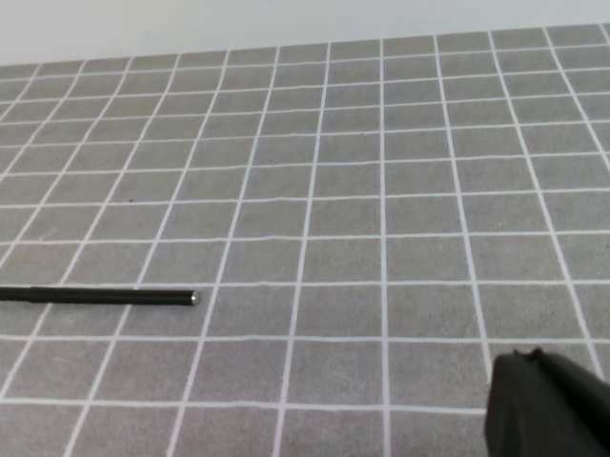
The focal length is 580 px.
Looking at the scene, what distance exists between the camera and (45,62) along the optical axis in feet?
1.983

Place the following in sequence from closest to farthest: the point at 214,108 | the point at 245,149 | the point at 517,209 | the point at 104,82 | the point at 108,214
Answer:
the point at 517,209 < the point at 108,214 < the point at 245,149 < the point at 214,108 < the point at 104,82

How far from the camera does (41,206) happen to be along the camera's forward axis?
0.420 metres

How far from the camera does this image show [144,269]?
35.8 cm

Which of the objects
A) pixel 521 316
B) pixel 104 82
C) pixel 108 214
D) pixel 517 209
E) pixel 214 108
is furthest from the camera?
pixel 104 82

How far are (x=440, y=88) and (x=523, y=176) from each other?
5.24 inches

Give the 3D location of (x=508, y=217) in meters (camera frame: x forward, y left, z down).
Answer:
(0.360, -0.132, -0.017)

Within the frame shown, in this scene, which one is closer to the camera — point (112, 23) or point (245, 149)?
point (245, 149)

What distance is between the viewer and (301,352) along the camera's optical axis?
29.8 centimetres

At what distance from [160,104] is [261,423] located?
1.105 ft

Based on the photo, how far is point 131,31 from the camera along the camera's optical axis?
0.578 meters

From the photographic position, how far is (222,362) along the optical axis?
0.982 ft

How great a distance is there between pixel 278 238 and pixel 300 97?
0.592 ft

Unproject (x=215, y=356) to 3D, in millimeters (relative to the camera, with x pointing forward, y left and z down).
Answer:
(303, 41, 58)

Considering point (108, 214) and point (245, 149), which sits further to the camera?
point (245, 149)

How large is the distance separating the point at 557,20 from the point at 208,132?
34.2 centimetres

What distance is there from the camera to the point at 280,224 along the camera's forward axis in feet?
1.238

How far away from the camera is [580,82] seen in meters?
0.471

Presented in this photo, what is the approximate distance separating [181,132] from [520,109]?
0.881ft

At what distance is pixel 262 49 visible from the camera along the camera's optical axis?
0.575m

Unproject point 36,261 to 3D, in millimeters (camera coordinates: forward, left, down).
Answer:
(375, 166, 10)

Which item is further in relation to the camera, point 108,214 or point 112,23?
point 112,23

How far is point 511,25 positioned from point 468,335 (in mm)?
374
